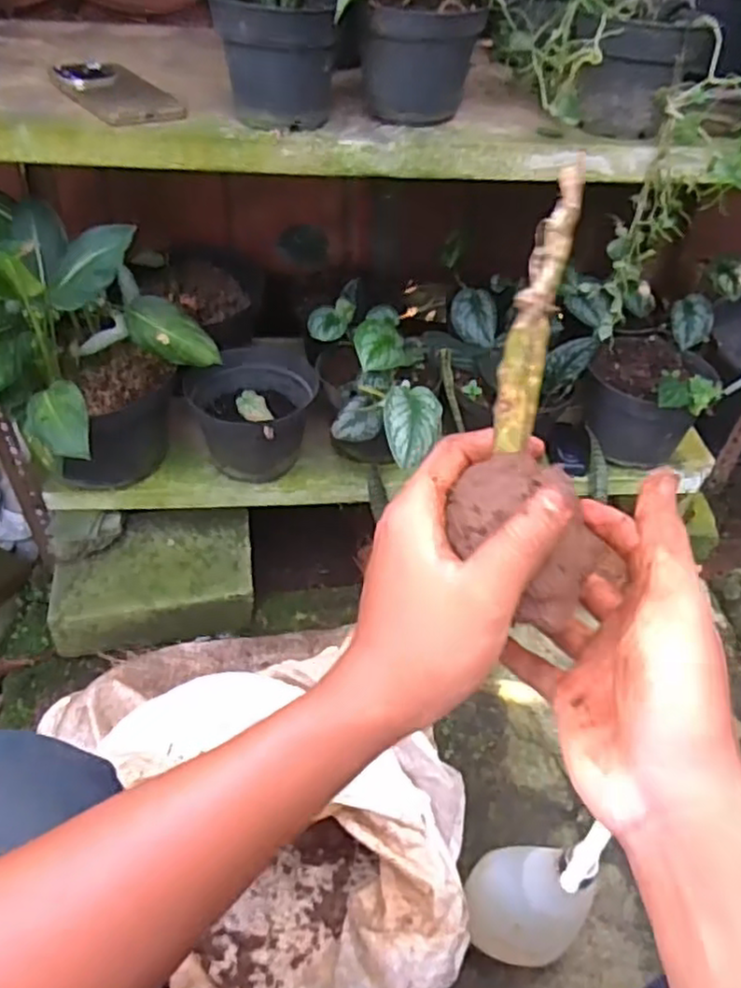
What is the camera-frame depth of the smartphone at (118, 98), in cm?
68.6
